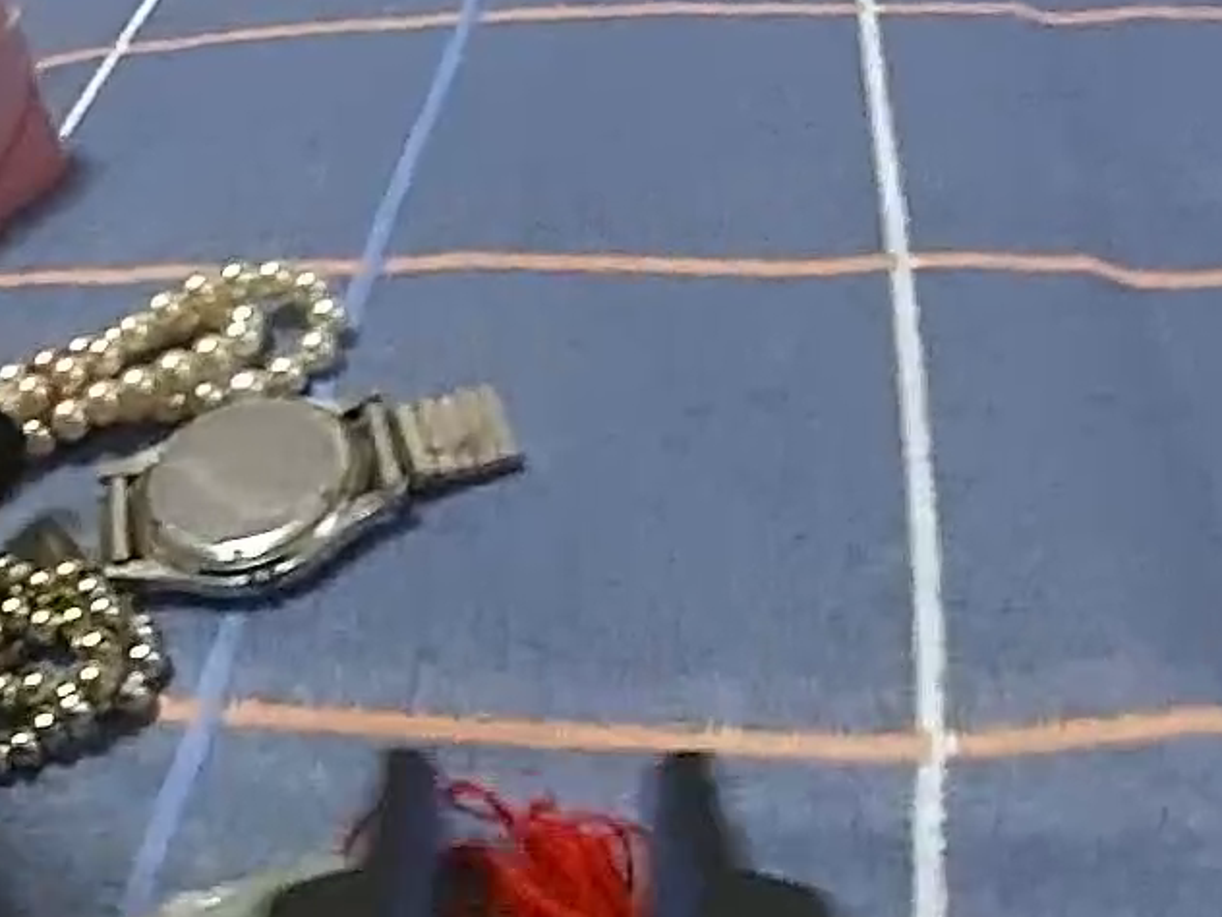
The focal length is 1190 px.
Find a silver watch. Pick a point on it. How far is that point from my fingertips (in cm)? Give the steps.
Where the fingertips would meet: at (532, 815), depth ≈ 12.9 cm
Silver watch: at (244, 498), depth ≈ 16.5 cm
Forward = object depth - fingertip depth = 16.5 - 12.9 = 3.6 cm
Right of the fingertips ≈ -4.0 cm
Down from the fingertips ≈ -3.5 cm
Straight-line distance = sqrt(forward^2 + right^2 + down^2) = sqrt(3.6^2 + (-4.0)^2 + (-3.5)^2) = 6.4 cm
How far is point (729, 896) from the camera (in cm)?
9.2
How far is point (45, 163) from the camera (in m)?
0.239
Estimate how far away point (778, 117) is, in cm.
22.0
